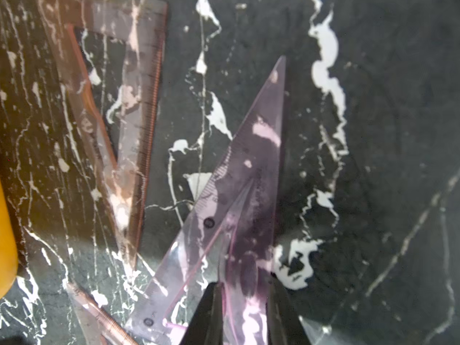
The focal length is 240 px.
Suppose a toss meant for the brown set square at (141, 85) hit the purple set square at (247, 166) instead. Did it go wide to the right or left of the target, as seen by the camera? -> right
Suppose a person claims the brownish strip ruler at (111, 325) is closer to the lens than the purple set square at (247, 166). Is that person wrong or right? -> wrong
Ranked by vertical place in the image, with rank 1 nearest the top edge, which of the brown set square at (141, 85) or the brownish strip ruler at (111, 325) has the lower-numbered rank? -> the brown set square
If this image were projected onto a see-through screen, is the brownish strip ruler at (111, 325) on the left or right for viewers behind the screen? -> right
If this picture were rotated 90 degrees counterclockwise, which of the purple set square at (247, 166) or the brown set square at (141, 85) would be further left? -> the brown set square
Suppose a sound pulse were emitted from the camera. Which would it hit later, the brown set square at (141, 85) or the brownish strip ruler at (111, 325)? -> the brownish strip ruler
